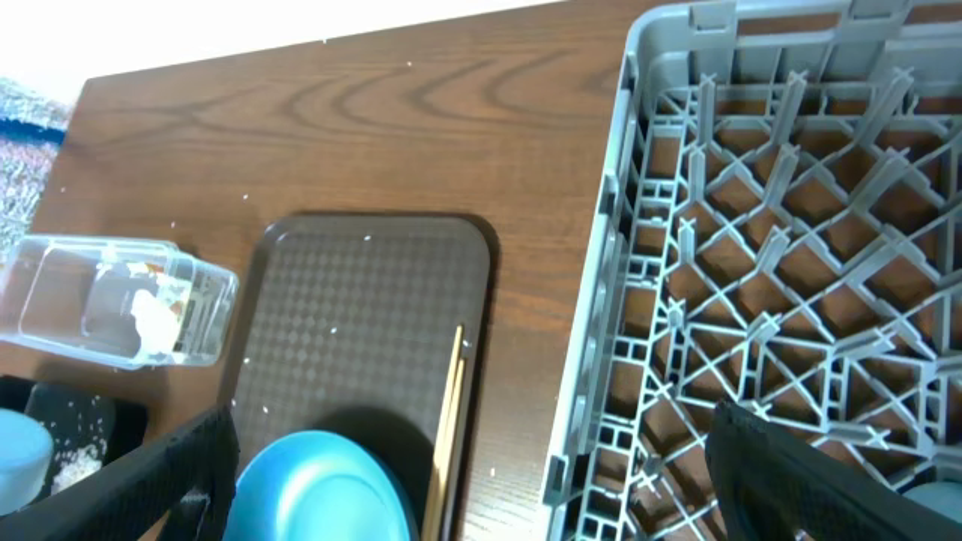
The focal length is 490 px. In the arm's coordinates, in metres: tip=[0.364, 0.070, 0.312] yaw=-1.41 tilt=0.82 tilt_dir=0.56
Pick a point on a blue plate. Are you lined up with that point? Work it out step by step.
Blue plate: at (319, 493)
Spot straight below the gripper: (637, 432)
Offset right in the image ≈ -0.295 m
Offset up in the image ≈ -0.058 m
Image right, in the arm's axes = (cos(yaw), sin(yaw)) = (cos(-1.41), sin(-1.41)) = (0.160, -0.987)
Image up, in the arm's axes = (-sin(yaw), cos(yaw)) = (0.987, 0.160)
Move = offset right * image right + offset up * image up = -0.295 * (0.160, -0.987) + (-0.058) * (0.987, 0.160) = (-0.104, 0.282) m
New position = tip + move = (0.364, 0.070) + (-0.104, 0.282) = (0.260, 0.352) m
Distance to move = sqrt((-0.104)^2 + 0.282^2) = 0.301 m
Lined up (within 0.02 m)? 0.301 >= 0.02, so no
